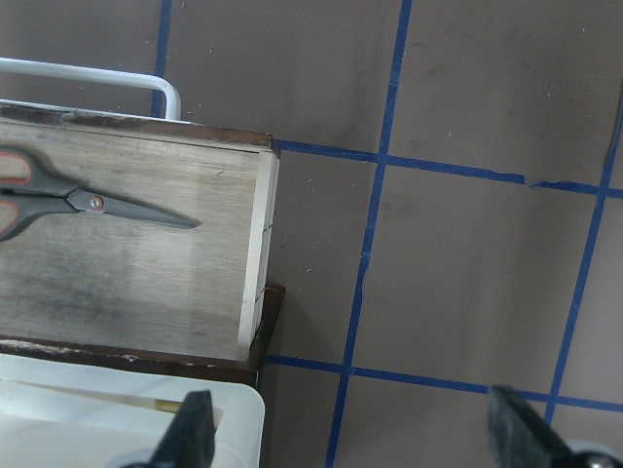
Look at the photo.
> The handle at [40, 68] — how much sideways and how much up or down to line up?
Left 21.7 centimeters, up 16.3 centimeters
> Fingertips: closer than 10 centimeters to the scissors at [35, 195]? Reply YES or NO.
NO
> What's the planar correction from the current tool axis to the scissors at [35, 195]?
Left 23.8 centimeters, up 6.8 centimeters
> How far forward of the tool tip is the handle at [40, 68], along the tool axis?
19.0 centimeters
